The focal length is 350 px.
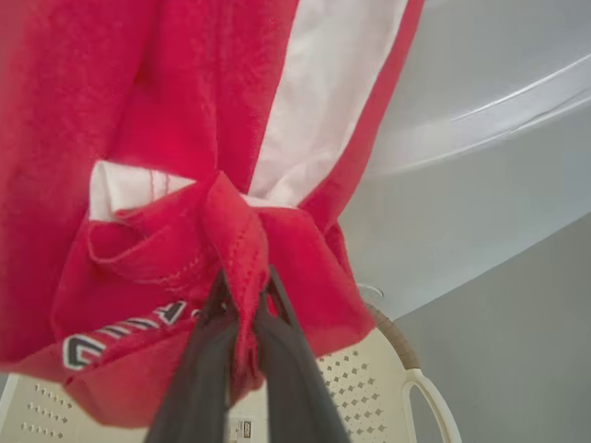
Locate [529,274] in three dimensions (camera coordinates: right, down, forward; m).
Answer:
(0.415, 0.096, 0.659)

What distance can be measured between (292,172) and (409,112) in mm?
80

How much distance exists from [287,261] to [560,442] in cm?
58.3

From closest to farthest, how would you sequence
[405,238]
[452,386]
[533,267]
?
[405,238] → [452,386] → [533,267]

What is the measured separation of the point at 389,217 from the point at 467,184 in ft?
0.152

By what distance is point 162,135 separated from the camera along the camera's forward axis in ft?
0.366

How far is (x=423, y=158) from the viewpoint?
192 millimetres

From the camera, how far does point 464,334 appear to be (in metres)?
0.521

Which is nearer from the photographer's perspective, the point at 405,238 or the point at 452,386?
the point at 405,238

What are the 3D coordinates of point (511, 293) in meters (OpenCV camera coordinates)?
(0.358, 0.122, 0.610)

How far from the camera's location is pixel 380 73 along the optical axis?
0.132 meters

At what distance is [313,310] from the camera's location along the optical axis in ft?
0.414

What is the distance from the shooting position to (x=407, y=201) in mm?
217

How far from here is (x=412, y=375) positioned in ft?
0.902

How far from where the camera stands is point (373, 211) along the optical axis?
8.71 inches

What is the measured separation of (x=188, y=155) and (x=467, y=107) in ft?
0.458

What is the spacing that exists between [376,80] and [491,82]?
0.239 ft

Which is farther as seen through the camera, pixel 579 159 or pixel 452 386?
pixel 452 386

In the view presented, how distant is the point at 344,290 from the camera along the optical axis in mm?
128

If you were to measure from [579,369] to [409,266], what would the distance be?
0.494m

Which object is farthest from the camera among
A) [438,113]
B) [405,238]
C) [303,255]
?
[405,238]

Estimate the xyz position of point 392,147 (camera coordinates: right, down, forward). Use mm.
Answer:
(50, -38, 192)

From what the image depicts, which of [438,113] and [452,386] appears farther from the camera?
[452,386]
